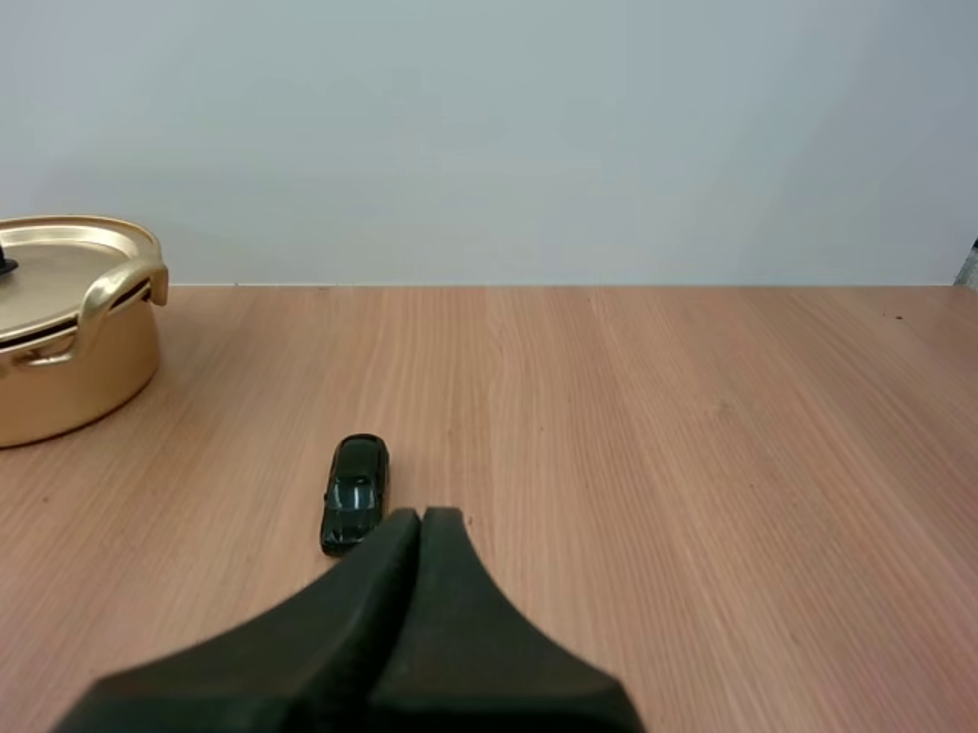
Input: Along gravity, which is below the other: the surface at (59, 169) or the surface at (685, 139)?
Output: the surface at (59, 169)
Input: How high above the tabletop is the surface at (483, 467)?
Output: 0.0 in
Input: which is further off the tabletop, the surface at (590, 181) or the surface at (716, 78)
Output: the surface at (716, 78)
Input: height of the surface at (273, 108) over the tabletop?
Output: 5.4 in
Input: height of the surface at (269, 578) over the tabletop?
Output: 0.0 in
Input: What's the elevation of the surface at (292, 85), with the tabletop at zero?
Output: 6.0 in
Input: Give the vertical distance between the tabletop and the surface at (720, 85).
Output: 6.1 in
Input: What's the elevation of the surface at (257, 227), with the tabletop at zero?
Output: 2.0 in
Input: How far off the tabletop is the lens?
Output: 8.7 in
